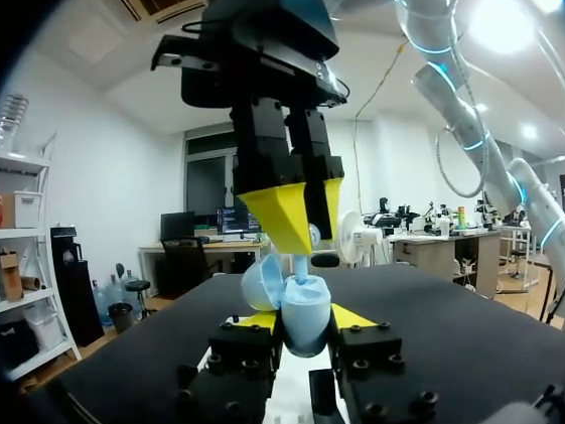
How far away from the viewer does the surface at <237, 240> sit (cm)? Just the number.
238.8
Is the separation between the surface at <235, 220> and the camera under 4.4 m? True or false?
true
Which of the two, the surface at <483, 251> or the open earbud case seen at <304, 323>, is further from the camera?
surface at <483, 251>
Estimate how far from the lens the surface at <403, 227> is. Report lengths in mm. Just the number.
1699
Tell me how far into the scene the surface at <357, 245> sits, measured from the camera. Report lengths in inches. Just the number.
46.9
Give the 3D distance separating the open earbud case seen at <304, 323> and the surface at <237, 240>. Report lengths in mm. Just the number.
2374
